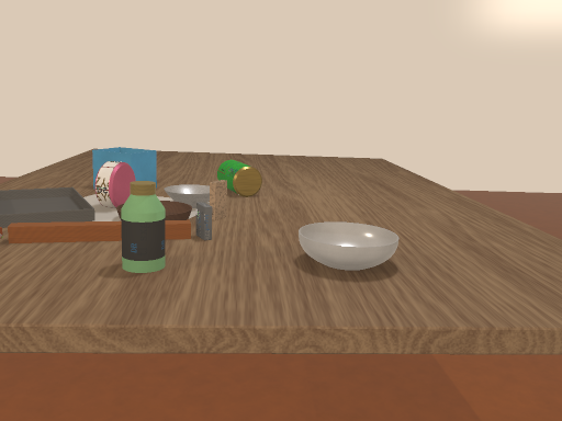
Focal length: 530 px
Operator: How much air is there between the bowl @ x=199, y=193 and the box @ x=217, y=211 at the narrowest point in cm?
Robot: ~4.8 cm
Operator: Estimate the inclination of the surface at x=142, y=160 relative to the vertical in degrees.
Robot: ~0 deg
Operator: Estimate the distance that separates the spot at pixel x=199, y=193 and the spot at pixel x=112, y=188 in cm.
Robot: ~18.4 cm
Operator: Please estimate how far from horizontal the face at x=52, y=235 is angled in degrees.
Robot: ~90 deg
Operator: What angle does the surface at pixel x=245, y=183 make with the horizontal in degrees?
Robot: ~90 deg
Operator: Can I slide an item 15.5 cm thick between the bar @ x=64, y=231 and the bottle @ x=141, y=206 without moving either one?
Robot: No
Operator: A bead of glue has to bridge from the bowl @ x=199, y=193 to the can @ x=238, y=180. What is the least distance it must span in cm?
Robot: ~7.2 cm
